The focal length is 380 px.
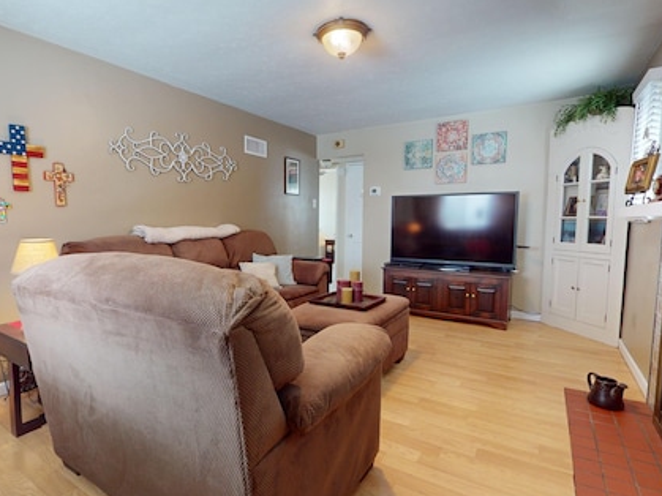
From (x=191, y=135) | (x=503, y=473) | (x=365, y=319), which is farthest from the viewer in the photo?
(x=191, y=135)

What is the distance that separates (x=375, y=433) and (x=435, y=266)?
10.3 feet

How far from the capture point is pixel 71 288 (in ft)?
3.78

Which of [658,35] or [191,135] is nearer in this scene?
[658,35]

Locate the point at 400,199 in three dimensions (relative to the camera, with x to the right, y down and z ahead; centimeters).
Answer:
(81, -58, 473)

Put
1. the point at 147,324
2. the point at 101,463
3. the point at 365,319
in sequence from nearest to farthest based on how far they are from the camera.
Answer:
the point at 147,324, the point at 101,463, the point at 365,319

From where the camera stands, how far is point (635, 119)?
3409mm

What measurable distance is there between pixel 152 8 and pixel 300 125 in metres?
3.00

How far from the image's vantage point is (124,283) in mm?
1045

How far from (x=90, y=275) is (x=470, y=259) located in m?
3.97

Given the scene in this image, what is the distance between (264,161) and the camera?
4.68 m

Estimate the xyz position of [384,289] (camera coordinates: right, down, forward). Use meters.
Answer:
(0.61, 0.50, 4.63)

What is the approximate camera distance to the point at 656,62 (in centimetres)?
310

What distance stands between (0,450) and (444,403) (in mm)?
2417

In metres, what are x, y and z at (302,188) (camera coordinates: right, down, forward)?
(-0.44, -0.84, 5.45)

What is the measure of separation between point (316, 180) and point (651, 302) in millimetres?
4082

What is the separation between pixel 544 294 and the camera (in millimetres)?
4279

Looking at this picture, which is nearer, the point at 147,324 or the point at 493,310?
the point at 147,324

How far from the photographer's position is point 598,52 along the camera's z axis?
309cm

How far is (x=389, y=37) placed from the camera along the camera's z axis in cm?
269

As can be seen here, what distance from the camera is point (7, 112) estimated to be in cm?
230

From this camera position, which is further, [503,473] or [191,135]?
[191,135]

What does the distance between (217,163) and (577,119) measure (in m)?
3.53
